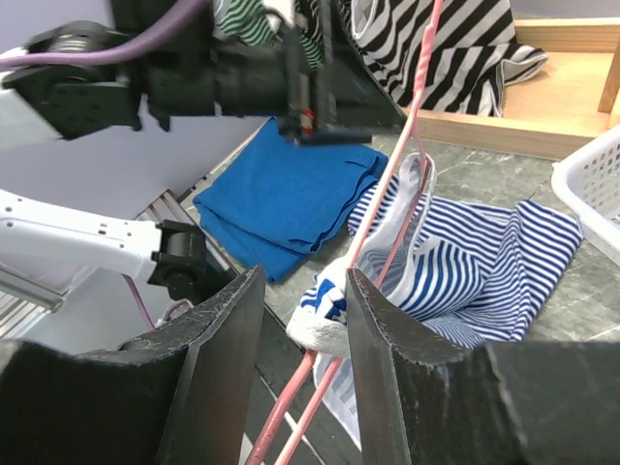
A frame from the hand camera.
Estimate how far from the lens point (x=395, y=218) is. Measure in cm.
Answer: 20.6 cm, roughly.
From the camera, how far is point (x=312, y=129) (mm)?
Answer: It's 305 mm away.
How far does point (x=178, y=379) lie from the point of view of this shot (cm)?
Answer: Maybe 6.3 cm.
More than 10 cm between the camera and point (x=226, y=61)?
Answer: yes
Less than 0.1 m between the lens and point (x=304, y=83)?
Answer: no
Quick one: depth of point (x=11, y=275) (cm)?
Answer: About 65.4 cm from the camera.
